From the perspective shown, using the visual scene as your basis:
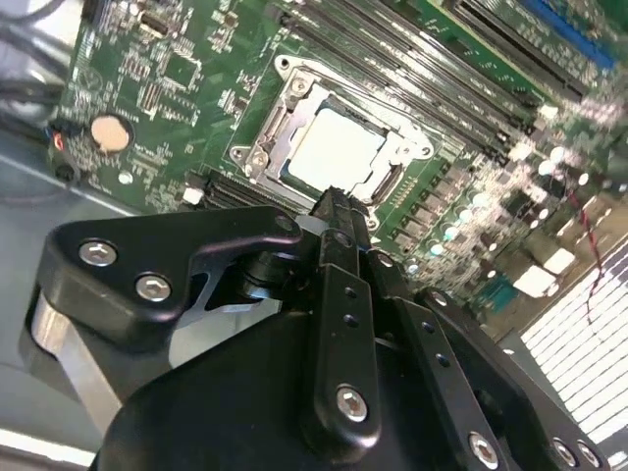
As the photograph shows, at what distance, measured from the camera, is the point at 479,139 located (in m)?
0.223

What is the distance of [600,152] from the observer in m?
0.231

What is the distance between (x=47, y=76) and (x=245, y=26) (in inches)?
4.67

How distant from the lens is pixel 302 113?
209mm

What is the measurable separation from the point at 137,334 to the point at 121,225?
25mm

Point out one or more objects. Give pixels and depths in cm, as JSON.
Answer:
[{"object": "cpu cover", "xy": [262, 133], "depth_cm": 21.5}]

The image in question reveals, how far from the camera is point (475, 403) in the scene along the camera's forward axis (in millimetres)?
74

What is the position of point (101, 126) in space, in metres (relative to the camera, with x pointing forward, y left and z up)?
(0.211, 0.115, 0.059)

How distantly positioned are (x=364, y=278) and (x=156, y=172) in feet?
0.534

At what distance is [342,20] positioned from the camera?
191 millimetres

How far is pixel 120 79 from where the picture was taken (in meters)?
0.205

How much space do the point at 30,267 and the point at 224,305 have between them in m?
0.125

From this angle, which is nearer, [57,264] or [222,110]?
[57,264]

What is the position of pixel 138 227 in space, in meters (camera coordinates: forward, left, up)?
(0.081, 0.036, 0.001)

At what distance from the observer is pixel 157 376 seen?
66mm

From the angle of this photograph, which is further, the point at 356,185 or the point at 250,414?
the point at 356,185

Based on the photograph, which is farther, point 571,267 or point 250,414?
point 571,267

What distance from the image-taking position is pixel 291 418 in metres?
0.063
